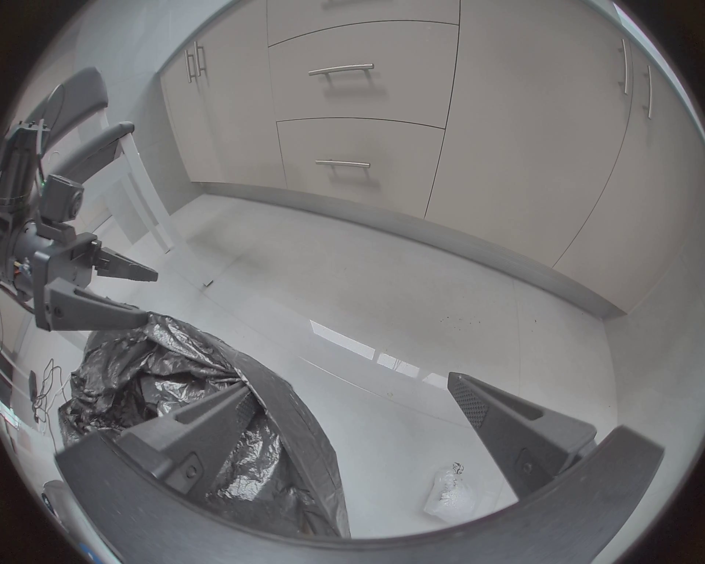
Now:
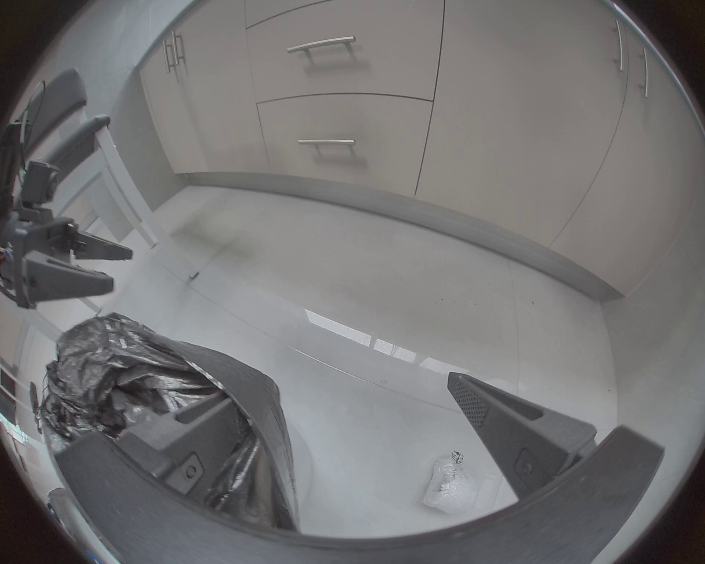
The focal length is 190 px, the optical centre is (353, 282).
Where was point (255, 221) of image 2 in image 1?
[270, 234]
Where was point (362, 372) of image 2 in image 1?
[369, 385]
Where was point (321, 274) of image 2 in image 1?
[332, 289]
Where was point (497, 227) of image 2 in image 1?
[502, 249]
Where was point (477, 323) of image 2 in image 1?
[480, 341]
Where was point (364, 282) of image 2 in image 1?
[373, 298]
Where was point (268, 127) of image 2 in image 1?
[286, 145]
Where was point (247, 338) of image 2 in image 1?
[259, 347]
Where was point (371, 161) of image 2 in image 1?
[383, 183]
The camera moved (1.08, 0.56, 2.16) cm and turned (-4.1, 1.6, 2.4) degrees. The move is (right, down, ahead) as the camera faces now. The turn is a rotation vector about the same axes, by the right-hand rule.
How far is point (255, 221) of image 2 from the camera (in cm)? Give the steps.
In image 1: (270, 234)
Lens distortion: too large to triangulate
Depth by eye ≈ 56.4 cm
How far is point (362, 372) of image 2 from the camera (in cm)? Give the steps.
In image 1: (369, 385)
Lens distortion: too large to triangulate
Depth by eye ≈ 30.5 cm
